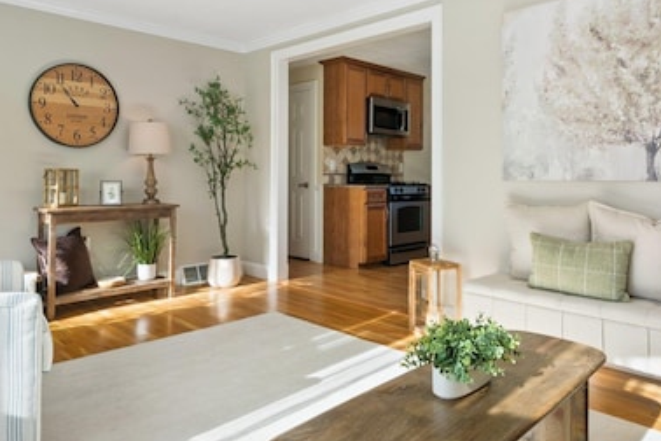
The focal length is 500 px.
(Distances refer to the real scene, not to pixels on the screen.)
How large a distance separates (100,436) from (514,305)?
2.16 metres

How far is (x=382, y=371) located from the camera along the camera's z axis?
9.13 feet

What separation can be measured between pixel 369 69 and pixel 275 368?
423cm

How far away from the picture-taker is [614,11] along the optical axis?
2.74m

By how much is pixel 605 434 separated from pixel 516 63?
7.03 ft

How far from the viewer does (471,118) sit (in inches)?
135

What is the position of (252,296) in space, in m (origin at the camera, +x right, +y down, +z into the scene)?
(-0.70, 0.65, 4.46)

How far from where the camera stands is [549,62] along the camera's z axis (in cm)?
301

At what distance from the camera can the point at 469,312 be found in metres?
3.10

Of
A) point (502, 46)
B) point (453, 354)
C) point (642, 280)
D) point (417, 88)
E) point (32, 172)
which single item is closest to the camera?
point (453, 354)

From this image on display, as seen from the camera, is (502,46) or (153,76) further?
(153,76)

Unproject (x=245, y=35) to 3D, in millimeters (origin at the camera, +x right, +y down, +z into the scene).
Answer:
(-870, -1890, 4878)

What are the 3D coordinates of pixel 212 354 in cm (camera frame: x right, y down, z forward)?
(-71, 78, 303)

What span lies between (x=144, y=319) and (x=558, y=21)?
138 inches

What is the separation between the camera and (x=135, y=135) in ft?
13.9

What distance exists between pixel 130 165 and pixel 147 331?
1.74 meters

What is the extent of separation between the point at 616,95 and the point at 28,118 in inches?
164

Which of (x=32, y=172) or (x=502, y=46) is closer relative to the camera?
(x=502, y=46)

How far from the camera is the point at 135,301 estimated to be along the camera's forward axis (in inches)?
169

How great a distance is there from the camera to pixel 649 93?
2.68 meters

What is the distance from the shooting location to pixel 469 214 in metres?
3.53

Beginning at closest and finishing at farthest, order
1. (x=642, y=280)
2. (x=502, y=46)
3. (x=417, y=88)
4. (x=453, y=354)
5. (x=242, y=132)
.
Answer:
1. (x=453, y=354)
2. (x=642, y=280)
3. (x=502, y=46)
4. (x=242, y=132)
5. (x=417, y=88)

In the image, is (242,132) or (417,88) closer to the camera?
(242,132)
